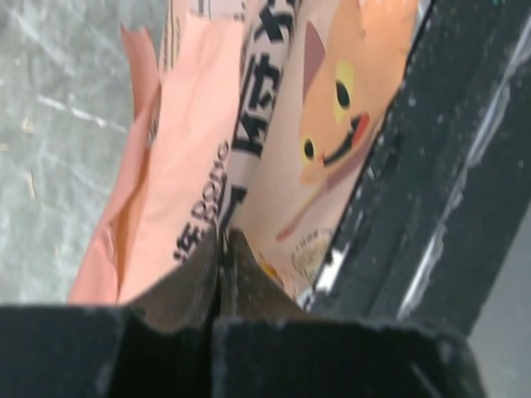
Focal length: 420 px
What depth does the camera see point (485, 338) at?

about 30.8 cm

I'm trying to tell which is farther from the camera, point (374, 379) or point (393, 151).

point (393, 151)

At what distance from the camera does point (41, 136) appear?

about 26.1 cm

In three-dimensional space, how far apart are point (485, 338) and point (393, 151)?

about 15.2 cm

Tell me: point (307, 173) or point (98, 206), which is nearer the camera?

point (307, 173)

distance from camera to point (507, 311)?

about 30.7 cm

